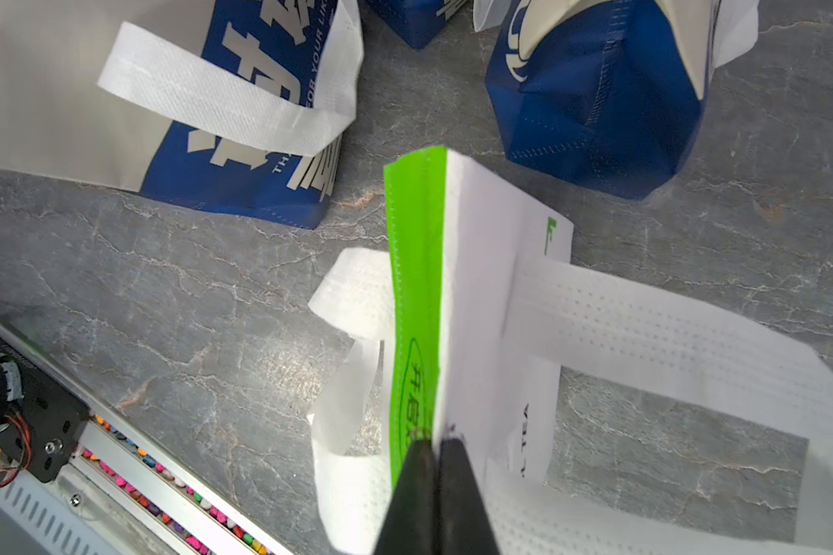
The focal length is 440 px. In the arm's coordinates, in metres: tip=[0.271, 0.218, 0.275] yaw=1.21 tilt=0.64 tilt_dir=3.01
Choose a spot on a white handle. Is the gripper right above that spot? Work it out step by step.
White handle: pixel (156, 75)
Going straight down, the gripper lands at: (487, 344)
Error right in the image ≈ -0.116 m
Error up in the image ≈ 0.113 m
Image right, in the arm's axes = (cos(yaw), sin(yaw)) = (cos(1.21), sin(1.21)) = (0.353, 0.936)
Image up, in the arm's axes = (-sin(yaw), cos(yaw)) = (-0.936, 0.353)
Move = error right × image right + error up × image up = -0.116 × (0.353, 0.936) + 0.113 × (-0.936, 0.353) = (-0.147, -0.069) m
New position = tip + move = (0.271, 0.218) + (-0.147, -0.069) = (0.124, 0.149) m
Length of the move = √((-0.147)² + (-0.069)²) = 0.162 m
Lined up (within 0.02 m)? 0.162 ≥ 0.02, so no
